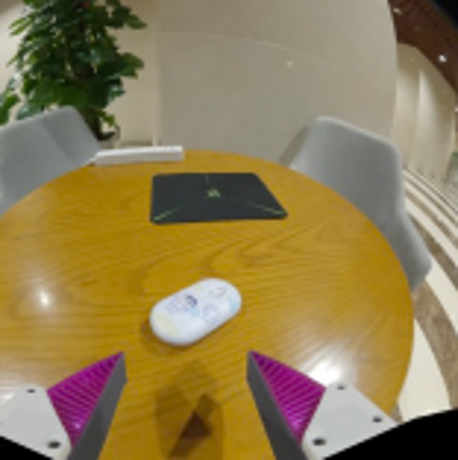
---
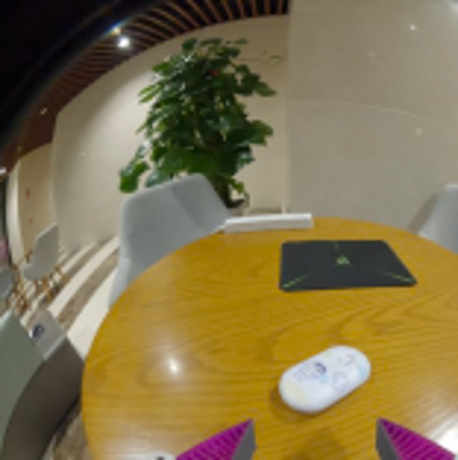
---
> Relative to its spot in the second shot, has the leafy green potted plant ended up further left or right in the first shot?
left
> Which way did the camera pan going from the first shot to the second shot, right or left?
left
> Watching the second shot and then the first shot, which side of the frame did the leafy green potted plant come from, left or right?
right
